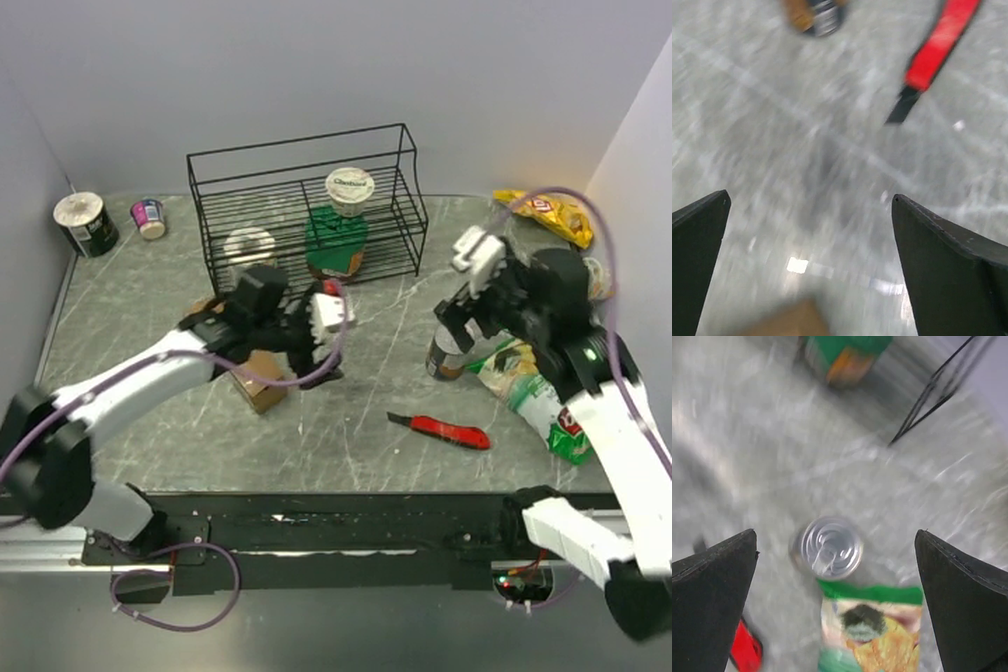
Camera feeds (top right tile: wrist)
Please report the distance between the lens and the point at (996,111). About 0.311 m from the camera.
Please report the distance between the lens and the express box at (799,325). About 0.220 m from the camera.
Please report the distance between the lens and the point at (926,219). About 0.110 m from the camera.
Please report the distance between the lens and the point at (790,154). About 0.307 m from the camera.
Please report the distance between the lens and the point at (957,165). About 0.304 m from the camera.
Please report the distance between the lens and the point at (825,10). About 0.281 m from the camera.
